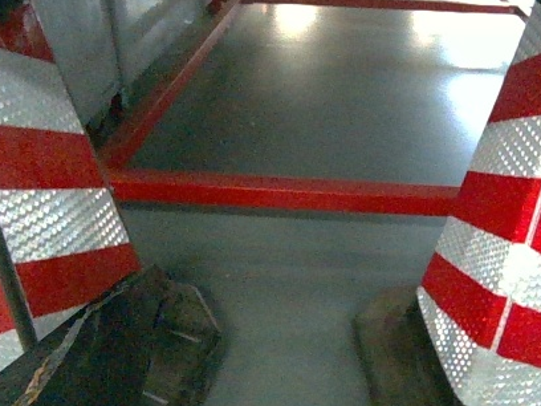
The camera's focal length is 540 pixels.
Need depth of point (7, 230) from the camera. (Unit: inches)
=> 18.7
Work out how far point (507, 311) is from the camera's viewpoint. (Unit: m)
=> 0.511
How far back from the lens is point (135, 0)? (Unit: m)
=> 1.330
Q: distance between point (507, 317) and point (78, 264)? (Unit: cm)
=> 42.6
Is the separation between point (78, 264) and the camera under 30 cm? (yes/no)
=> no
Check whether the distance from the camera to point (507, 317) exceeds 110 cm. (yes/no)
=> no
